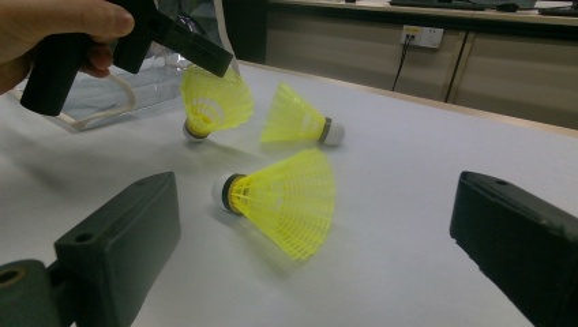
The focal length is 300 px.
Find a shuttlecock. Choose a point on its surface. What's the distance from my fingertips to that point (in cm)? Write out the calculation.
Where the fingertips would meet: at (312, 180), depth ≈ 11.2 cm
Shuttlecock: at (293, 221), depth ≈ 19.6 cm
Ahead = object depth − fingertip depth = 19.6 − 11.2 = 8.4 cm
Right of the fingertips ≈ -0.5 cm
Down from the fingertips ≈ 3.2 cm
Distance = √(ahead² + right² + down²) = √(8.4² + (-0.5)² + 3.2²) = 9.0 cm
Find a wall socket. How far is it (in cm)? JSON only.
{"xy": [428, 36], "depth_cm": 132.4}
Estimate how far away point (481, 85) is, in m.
1.313
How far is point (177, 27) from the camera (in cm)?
21.1
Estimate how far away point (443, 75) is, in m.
1.375
